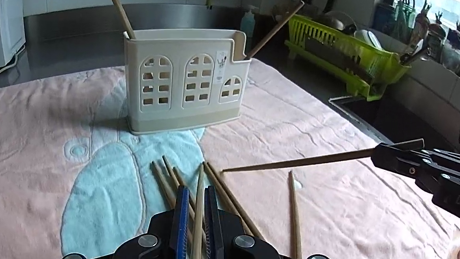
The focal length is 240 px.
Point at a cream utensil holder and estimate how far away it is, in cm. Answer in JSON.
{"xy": [185, 84], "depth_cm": 34.3}
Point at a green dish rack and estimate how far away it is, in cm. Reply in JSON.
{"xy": [346, 58], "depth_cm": 65.3}
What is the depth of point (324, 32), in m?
0.716
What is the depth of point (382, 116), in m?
0.596
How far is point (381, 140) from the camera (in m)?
0.461
